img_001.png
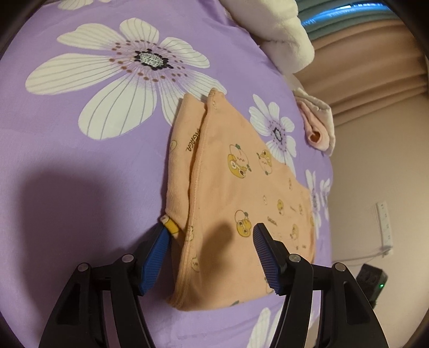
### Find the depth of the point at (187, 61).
About 19.9 centimeters

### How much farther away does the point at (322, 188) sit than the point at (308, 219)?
About 37.5 centimeters

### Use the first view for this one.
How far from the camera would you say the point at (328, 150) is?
About 64.2 centimeters

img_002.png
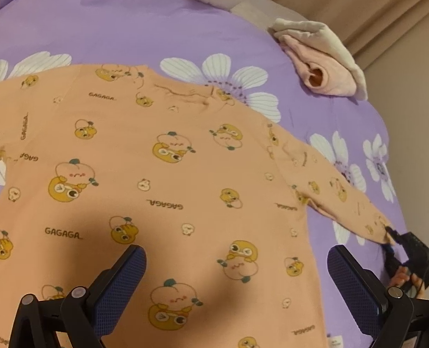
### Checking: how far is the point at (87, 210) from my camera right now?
About 15.8 centimeters

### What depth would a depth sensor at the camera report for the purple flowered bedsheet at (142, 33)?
About 30.7 centimeters

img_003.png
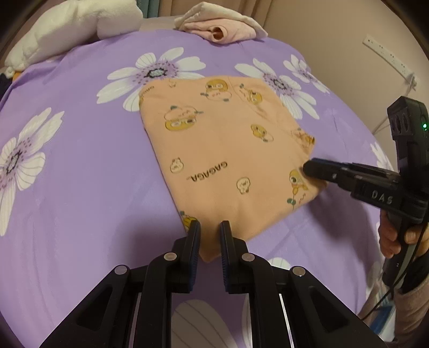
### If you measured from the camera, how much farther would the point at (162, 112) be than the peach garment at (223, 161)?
About 3.1 centimeters

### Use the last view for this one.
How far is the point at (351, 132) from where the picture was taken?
About 31.5 centimeters

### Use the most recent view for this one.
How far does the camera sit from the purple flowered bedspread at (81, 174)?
About 13.7 centimeters

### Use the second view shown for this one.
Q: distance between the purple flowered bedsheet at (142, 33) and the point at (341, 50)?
About 44.1 centimeters

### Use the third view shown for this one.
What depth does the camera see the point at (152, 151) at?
About 16.9 centimeters

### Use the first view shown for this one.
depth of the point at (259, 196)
About 20.2 centimeters

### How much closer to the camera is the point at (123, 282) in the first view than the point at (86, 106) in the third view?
13.9 centimeters

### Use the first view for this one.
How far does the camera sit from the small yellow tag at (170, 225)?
About 10.8 centimeters

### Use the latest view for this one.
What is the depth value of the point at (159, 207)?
About 13.8 centimeters

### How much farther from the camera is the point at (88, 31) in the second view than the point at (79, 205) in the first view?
18.5 centimeters

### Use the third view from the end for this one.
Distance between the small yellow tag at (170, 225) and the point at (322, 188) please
About 84.1 centimeters

